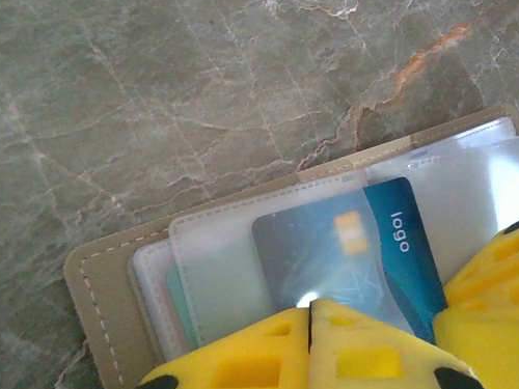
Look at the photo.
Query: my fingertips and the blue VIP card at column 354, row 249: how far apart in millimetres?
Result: 25 mm
